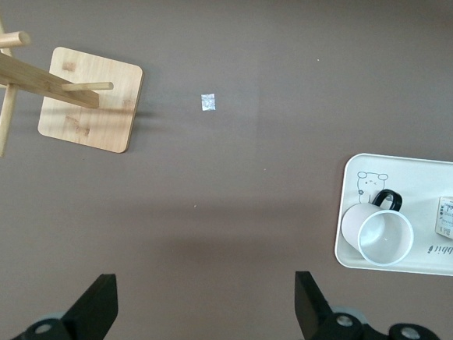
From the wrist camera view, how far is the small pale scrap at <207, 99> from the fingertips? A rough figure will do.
~433 millimeters

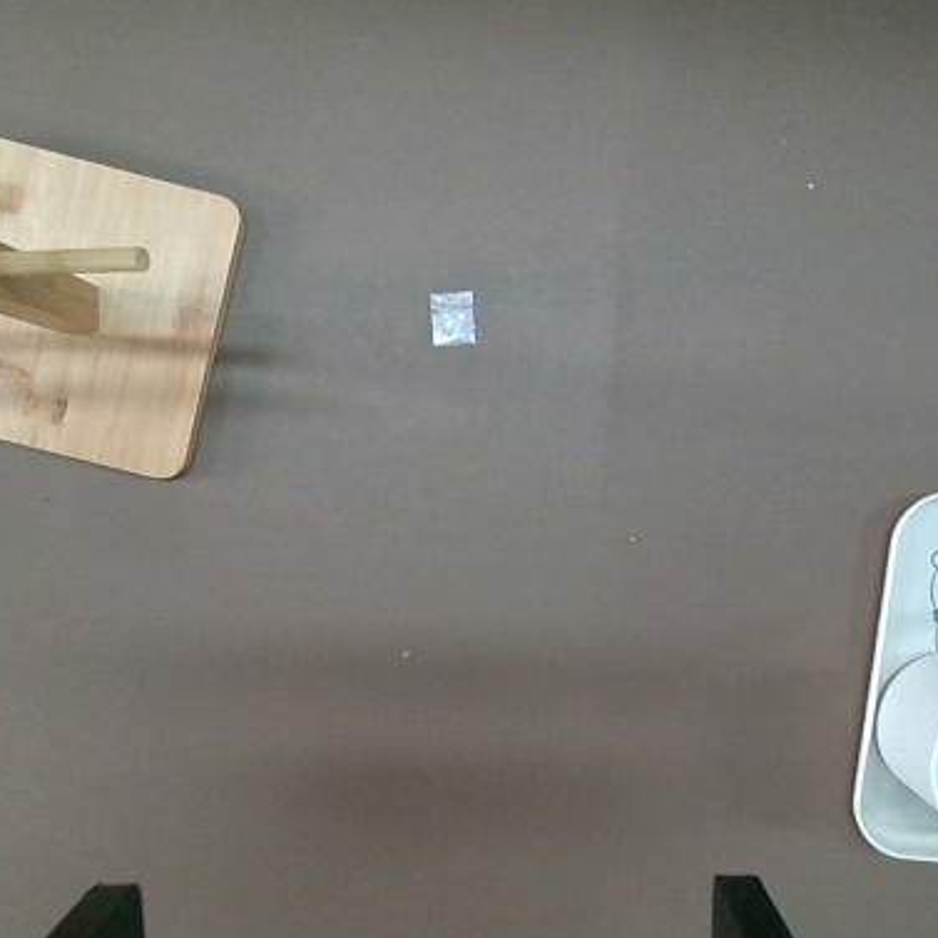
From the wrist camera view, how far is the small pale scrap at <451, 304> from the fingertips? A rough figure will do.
~429 millimeters

